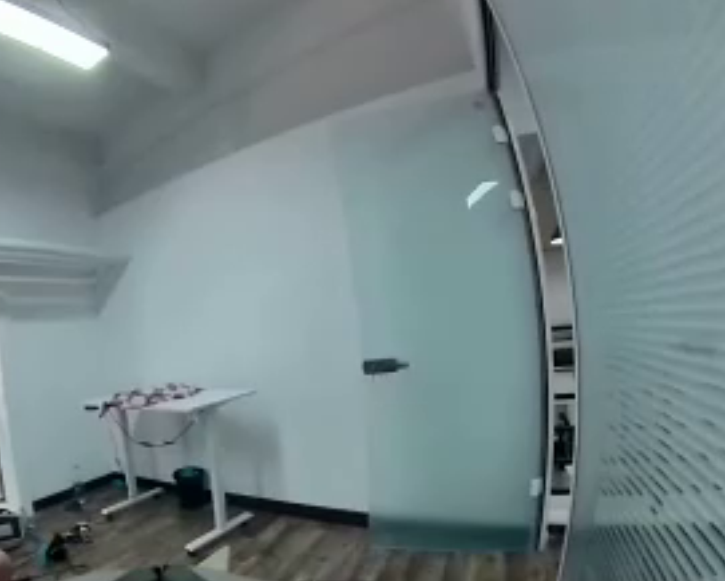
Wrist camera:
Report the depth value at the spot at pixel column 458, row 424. 205 centimetres
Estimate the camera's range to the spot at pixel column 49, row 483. 216 centimetres
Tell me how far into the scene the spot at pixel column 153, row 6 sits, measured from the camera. 213 centimetres
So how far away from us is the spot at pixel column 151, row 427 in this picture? 270 centimetres
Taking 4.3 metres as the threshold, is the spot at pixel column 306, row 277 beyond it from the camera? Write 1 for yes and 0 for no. 0
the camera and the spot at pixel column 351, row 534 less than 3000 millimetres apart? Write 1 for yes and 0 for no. 1
